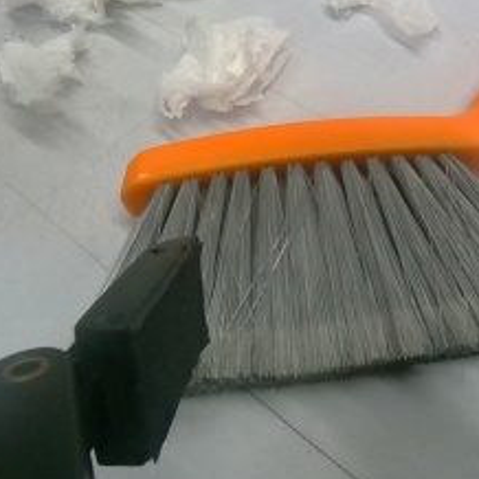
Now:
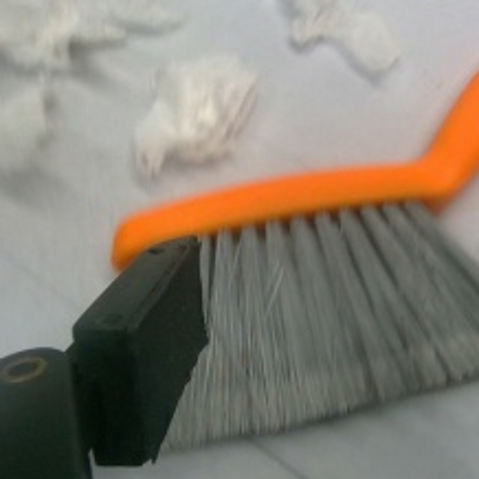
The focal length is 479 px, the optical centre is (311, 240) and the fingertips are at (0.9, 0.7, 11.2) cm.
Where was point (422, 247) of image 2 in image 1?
[459, 202]
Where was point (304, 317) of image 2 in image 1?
[322, 262]
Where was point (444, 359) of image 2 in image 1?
[478, 317]
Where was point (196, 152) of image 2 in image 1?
[221, 101]
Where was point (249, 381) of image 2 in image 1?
[255, 323]
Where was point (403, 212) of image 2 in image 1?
[437, 166]
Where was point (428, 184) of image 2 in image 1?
[469, 137]
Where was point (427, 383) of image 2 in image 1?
[456, 341]
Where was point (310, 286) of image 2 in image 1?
[331, 232]
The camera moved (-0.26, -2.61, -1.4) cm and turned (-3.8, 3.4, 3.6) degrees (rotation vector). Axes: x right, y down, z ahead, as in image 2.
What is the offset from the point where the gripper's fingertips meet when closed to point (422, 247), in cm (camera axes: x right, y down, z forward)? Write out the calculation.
Match in image 1: (459, 202)
Lens distortion: small
With the camera's turn undone = (459, 202) rotated by (3.8, -3.4, -3.6) degrees = (426, 162)
Disparity in y = 162 − 247 = -85 px
Pixels from centre = 162 − 240 = -78 px
Depth = (focal length × move down − pixels from centre × move ahead) ÷ disparity = (479 × (-2.61) − (-78) × (-1.4)) ÷ (-85) = (-1250.19 − 109.2) ÷ (-85) = -1359.39 ÷ (-85) = 16.0 cm
Right of the camera = (x − centre x) × depth ÷ focal length = (422 − 311) × 16.0 ÷ 479 = 3.7 cm
Down from the camera = (y − centre y) × depth ÷ focal length = (247 − 240) × 16.0 ÷ 479 = 0.2 cm
Offset = (right, down, depth) − fingertips = (3.7, 0.2, 16.0) − (0.9, 0.7, 11.2) = (2.8, -0.5, 4.8) cm
Between the fingers? no
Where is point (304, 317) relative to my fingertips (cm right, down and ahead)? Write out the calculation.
Match in image 1: (322, 262)
Lens distortion: small
With the camera's turn undone = (322, 262) rotated by (3.8, -3.4, -3.6) degrees = (294, 230)
Disparity in y = 230 − 317 = -87 px
Pixels from centre = 230 − 240 = -10 px
Depth = (focal length × move down − pixels from centre × move ahead) ÷ disparity = (479 × (-2.61) − (-10) × (-1.4)) ÷ (-87) = (-1250.19 − 14) ÷ (-87) = -1264.19 ÷ (-87) = 14.5 cm
Right of the camera = (x − centre x) × depth ÷ focal length = (304 − 311) × 14.5 ÷ 479 = -0.2 cm
Down from the camera = (y − centre y) × depth ÷ focal length = (317 − 240) × 14.5 ÷ 479 = 2.3 cm
Offset = (right, down, depth) − fingertips = (-0.2, 2.3, 14.5) − (0.9, 0.7, 11.2) = (-1.1, 1.6, 3.3) cm
Between the fingers? no
